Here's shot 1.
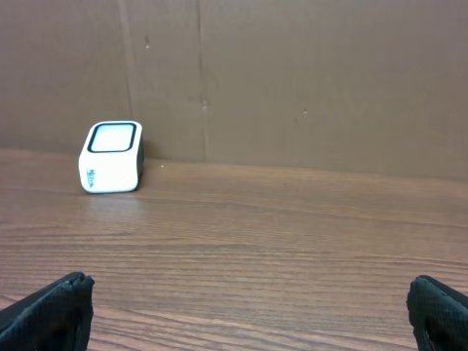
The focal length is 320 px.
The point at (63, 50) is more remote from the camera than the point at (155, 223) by 16 cm.
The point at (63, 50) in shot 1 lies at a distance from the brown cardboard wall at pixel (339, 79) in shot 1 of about 52 cm.
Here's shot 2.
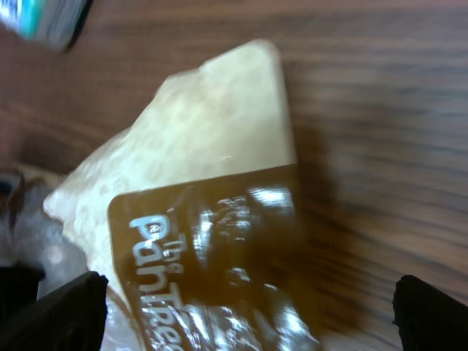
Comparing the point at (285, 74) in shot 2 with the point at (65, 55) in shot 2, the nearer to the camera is the point at (285, 74) in shot 2.
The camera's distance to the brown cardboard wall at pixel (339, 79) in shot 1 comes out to 54 cm.
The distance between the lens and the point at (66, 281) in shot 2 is 20 cm.
